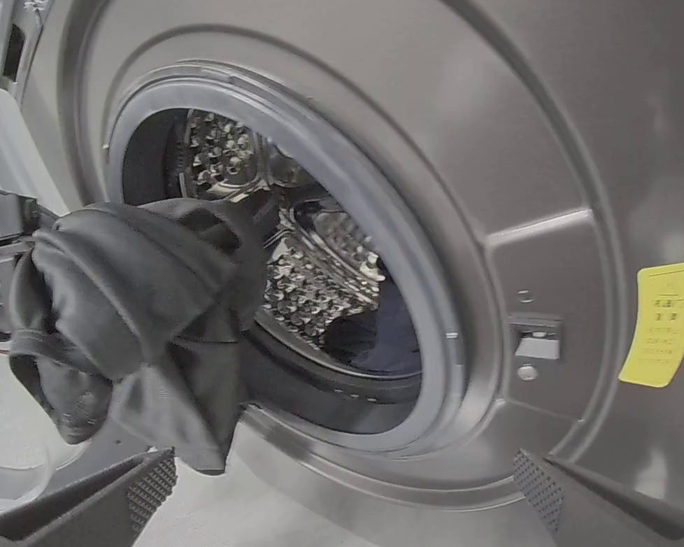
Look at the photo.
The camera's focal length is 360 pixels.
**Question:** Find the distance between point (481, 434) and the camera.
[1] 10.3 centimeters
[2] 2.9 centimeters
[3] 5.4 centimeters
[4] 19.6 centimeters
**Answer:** [4] 19.6 centimeters

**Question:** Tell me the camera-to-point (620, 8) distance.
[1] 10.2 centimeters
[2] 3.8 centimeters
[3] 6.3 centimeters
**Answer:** [3] 6.3 centimeters

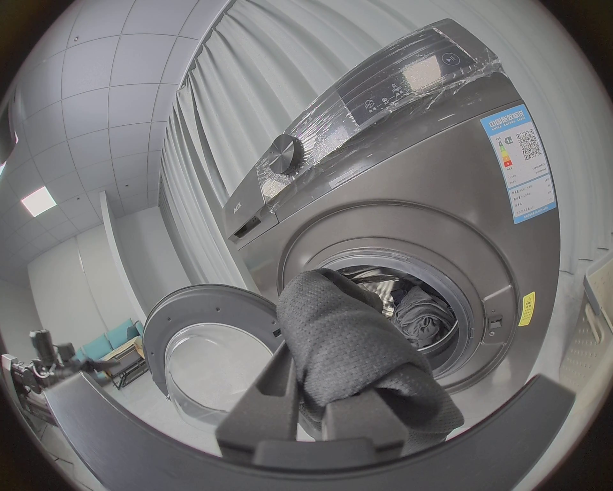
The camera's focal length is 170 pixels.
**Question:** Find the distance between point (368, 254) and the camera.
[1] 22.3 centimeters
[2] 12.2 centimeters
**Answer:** [1] 22.3 centimeters

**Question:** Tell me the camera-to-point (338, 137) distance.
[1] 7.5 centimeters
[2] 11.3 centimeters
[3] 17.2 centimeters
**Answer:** [3] 17.2 centimeters

